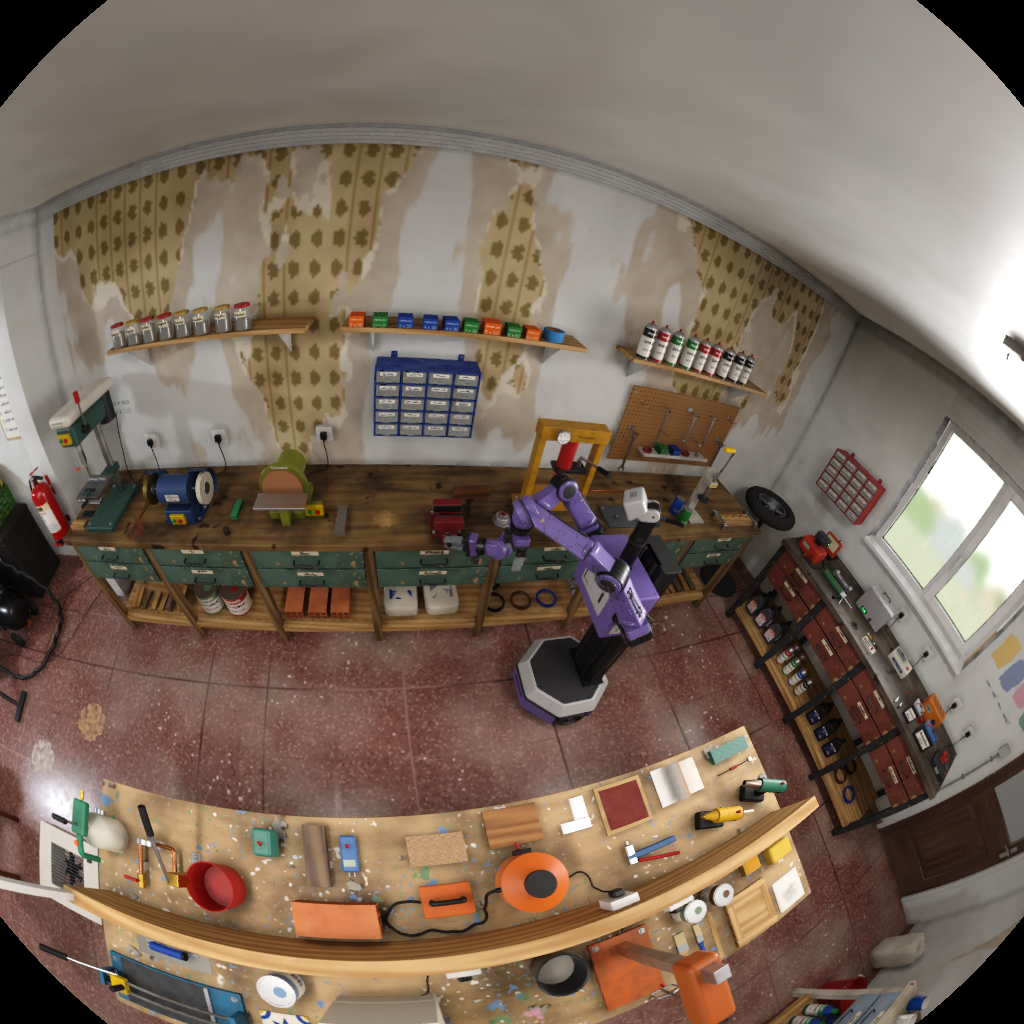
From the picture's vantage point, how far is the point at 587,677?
1920 millimetres

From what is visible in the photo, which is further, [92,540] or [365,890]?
[92,540]

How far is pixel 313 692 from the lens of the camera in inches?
71.74

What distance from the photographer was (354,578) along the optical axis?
173.9 centimetres

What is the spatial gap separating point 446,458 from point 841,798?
347.6cm

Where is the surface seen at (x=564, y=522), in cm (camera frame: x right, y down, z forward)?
(15.6, 3.1, 116.0)

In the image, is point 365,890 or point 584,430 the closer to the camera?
point 365,890

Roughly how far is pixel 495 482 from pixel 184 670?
220.7 centimetres

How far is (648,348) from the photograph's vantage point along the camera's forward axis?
5.495 ft

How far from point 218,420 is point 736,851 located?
277.1 cm

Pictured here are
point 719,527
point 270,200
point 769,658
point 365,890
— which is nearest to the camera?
point 365,890

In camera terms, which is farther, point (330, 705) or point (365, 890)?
point (330, 705)

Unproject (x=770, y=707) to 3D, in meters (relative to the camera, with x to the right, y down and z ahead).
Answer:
(1.900, 1.437, 2.206)

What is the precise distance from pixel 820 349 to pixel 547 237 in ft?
7.12

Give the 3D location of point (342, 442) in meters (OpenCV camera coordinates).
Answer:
(-0.873, -0.358, 1.877)

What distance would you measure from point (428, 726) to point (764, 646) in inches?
96.15

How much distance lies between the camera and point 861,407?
202.8cm

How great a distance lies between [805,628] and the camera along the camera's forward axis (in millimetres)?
2062

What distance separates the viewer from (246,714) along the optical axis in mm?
1597

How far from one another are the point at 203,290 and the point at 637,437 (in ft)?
7.99

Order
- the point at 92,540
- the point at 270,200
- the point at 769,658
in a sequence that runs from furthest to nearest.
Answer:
1. the point at 769,658
2. the point at 92,540
3. the point at 270,200

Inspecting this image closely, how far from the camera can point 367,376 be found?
5.507 ft

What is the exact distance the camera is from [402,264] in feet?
4.50
